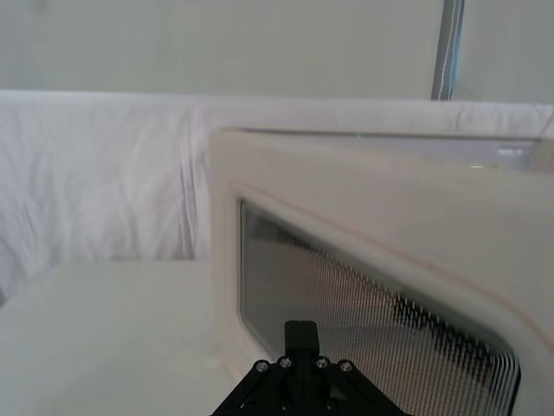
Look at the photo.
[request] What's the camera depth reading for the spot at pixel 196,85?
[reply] about 84.5cm
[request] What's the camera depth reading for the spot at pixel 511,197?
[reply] about 11.1cm
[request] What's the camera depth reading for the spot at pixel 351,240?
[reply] about 17.8cm
